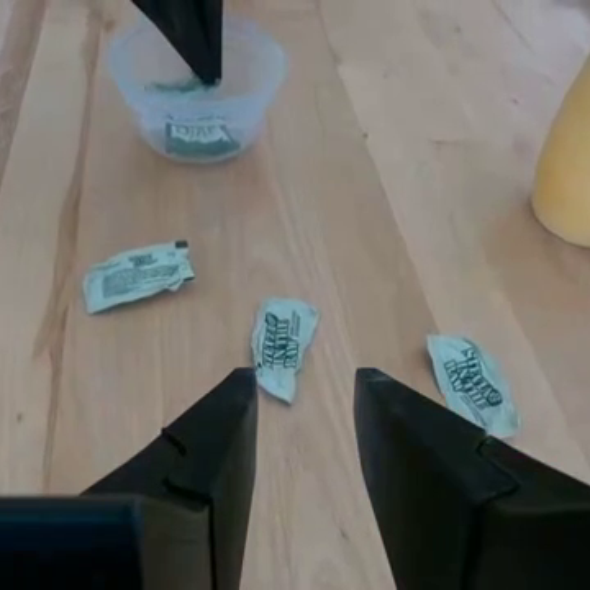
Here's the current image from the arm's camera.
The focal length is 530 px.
Is nudging the green-white paper packet at 469,377 to the right in the camera frame the way to close the gap between it and the gripper?
(a) yes
(b) no
Answer: (b) no
Sweeping a vertical line from the image's left edge toward its right, would it reach the green-white paper packet at 469,377 before the small packet at 287,318?
(a) no
(b) yes
Answer: (a) no
